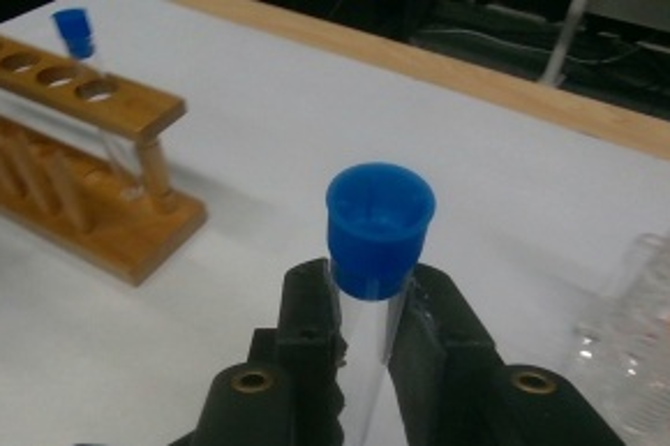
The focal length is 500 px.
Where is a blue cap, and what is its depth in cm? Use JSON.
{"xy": [380, 197], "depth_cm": 6.5}
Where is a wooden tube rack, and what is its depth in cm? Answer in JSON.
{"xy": [33, 179], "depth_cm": 28.0}
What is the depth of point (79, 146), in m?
0.371
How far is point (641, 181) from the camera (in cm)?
35.5
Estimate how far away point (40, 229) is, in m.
0.300
